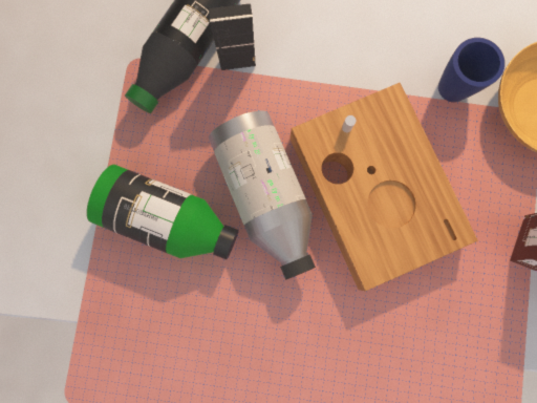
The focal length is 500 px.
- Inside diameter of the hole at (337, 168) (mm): 30
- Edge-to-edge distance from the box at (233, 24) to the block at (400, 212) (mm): 84
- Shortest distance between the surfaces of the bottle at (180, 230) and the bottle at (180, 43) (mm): 60
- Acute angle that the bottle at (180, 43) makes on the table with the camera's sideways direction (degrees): 58
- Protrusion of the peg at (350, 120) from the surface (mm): 22
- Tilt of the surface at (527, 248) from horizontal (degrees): 90
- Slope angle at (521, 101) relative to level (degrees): 0
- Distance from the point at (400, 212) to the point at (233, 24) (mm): 224
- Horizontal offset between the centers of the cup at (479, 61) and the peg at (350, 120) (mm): 128
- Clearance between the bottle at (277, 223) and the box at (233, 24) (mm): 63
